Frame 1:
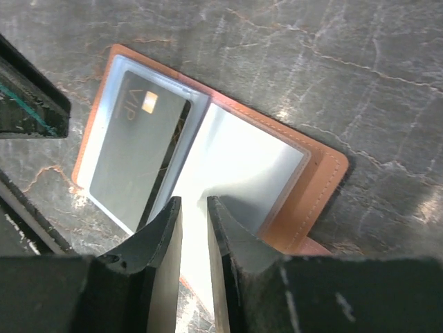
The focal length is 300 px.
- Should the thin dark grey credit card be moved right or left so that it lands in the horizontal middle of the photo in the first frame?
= right
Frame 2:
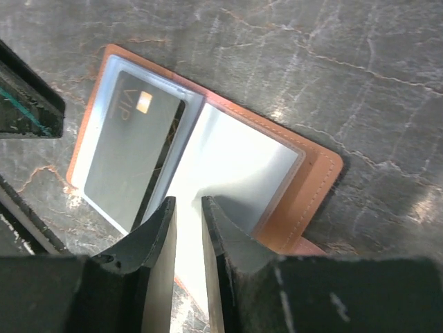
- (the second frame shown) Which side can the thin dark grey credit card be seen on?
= left
